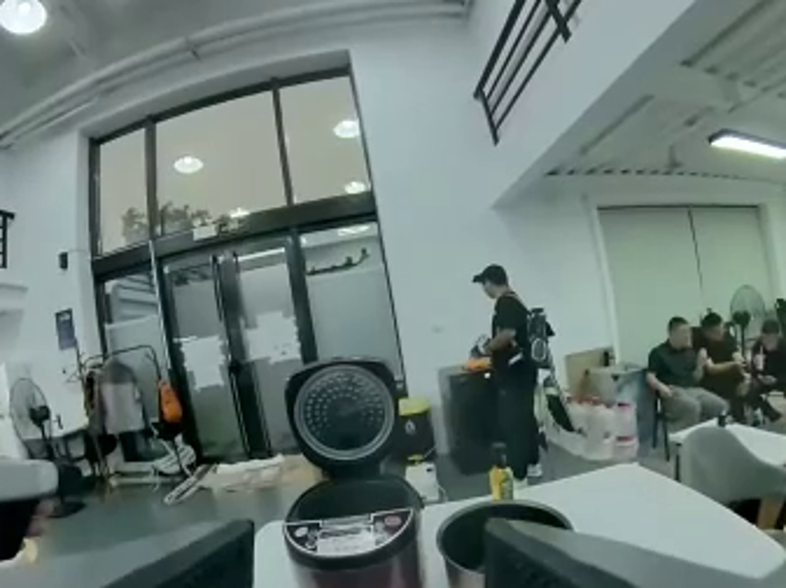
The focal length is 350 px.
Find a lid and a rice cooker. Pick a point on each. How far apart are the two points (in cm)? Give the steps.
Lid: pixel (341, 402), depth ≈ 81.4 cm
Rice cooker: pixel (353, 530), depth ≈ 51.8 cm
Gap across the image ≈ 16.5 cm
Depth gap = 81.4 − 51.8 = 29.6 cm
Distance = √(gap across the image² + depth gap²) = √(16.5² + 29.6²) = 33.9 cm
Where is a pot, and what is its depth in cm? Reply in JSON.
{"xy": [460, 540], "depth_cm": 63.3}
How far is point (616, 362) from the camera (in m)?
3.37
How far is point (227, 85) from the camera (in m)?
3.45
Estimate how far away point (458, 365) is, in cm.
345.5
